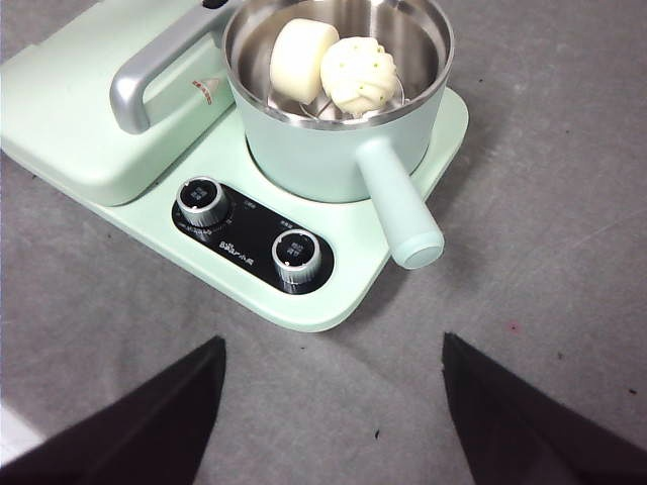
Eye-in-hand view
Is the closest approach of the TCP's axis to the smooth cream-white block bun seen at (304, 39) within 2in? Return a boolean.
false
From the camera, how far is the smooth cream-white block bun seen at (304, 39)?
approx. 13.0in
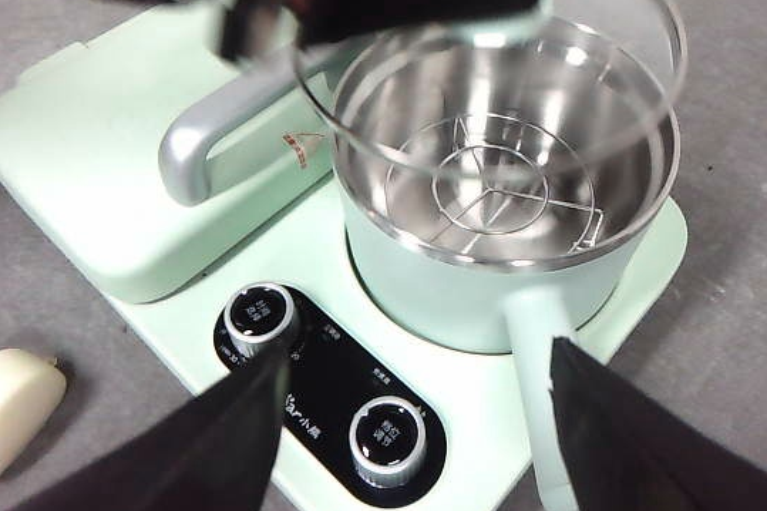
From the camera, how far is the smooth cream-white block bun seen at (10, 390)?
approx. 12.7in
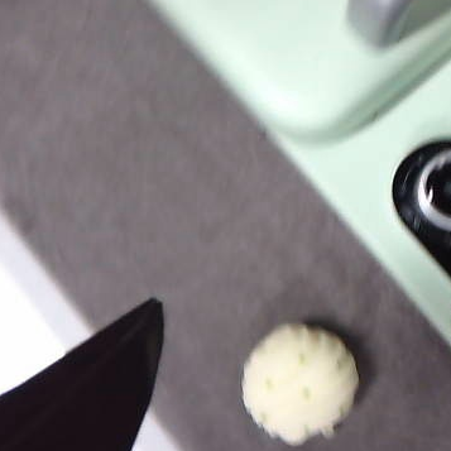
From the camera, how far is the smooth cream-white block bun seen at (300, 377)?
approx. 10.6in
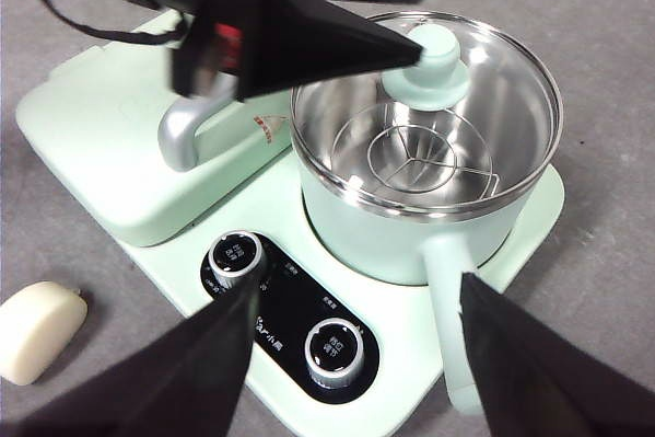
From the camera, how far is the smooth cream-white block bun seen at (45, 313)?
approx. 12.7in
